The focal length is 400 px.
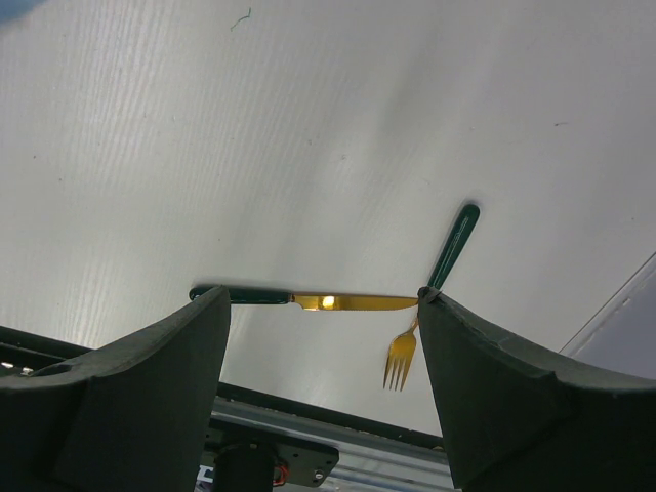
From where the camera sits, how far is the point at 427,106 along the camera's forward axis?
26.5 centimetres

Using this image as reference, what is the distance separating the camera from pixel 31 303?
0.34 metres

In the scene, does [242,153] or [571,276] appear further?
[571,276]

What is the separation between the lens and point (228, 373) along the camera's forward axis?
1.269 ft

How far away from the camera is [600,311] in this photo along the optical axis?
0.36 m

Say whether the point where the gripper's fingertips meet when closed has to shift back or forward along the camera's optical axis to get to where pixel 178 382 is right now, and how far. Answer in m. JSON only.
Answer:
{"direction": "back", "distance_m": 0.052}

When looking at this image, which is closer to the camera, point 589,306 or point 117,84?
point 117,84

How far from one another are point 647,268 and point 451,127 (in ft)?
0.73

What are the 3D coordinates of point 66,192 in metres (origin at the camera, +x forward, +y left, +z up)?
(0.286, 0.189, 0.040)

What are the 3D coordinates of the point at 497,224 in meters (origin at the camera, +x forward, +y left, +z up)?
(0.312, -0.133, 0.018)

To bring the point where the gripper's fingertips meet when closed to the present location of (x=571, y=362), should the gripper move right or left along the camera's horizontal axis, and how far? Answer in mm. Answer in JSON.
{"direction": "right", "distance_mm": 51}

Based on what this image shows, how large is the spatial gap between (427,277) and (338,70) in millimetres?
178

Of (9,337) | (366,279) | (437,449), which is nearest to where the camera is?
(366,279)

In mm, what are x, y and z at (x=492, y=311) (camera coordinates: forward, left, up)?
(357, -147, -57)

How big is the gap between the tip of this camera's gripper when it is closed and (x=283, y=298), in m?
0.19

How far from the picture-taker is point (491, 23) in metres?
0.24

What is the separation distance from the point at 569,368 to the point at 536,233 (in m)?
0.27

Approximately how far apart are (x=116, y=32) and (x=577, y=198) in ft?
1.10

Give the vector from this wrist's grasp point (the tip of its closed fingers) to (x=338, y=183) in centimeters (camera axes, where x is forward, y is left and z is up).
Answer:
(14.1, -1.0, 6.3)

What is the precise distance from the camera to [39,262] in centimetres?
31.6

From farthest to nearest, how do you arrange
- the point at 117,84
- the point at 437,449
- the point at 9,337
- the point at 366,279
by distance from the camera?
1. the point at 437,449
2. the point at 9,337
3. the point at 366,279
4. the point at 117,84

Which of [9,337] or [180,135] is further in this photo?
[9,337]

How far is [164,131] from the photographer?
26.7cm

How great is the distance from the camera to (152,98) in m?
0.26

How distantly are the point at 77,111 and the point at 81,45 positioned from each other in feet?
0.13

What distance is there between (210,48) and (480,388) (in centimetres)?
24.2

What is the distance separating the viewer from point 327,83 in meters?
0.26
